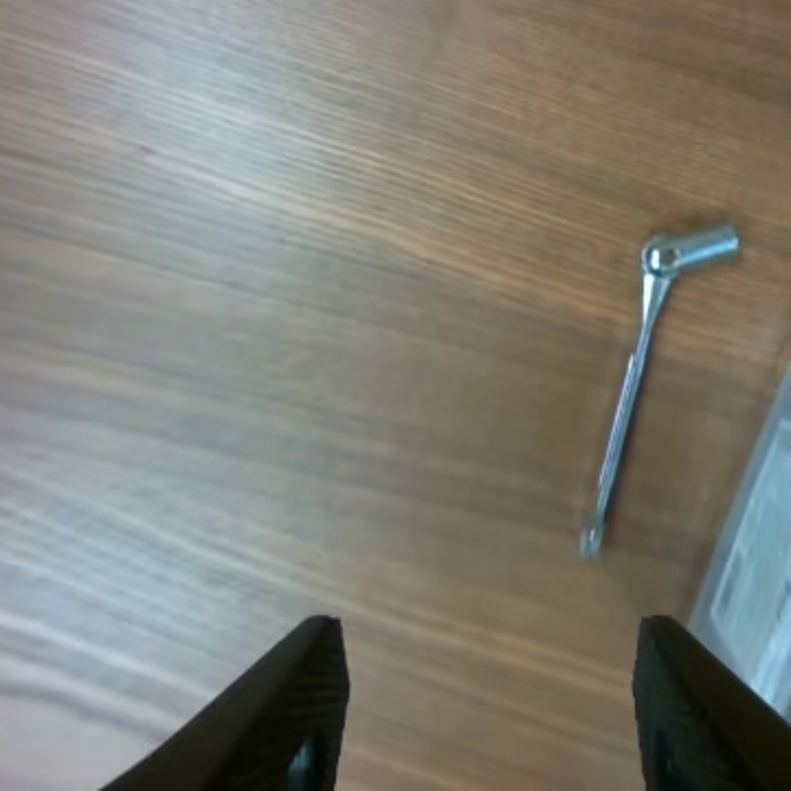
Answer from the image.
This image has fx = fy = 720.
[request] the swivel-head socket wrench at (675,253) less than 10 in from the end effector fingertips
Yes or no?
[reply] Yes
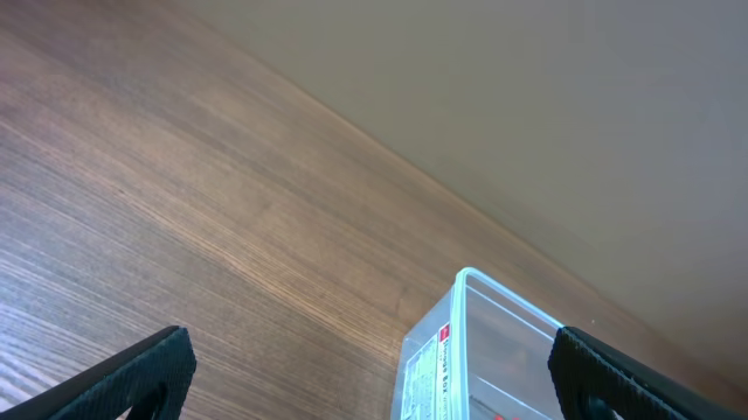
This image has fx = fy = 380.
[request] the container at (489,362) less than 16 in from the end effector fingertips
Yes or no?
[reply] Yes
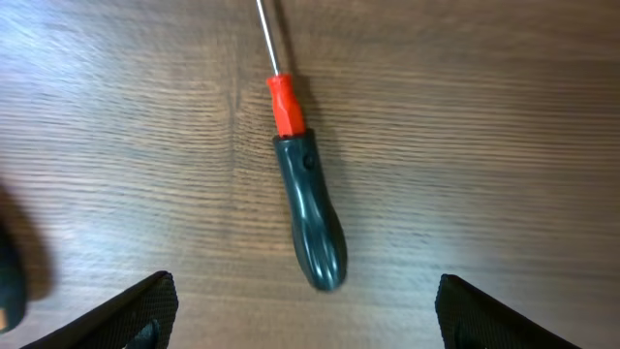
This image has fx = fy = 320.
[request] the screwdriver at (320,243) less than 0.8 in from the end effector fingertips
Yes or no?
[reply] No
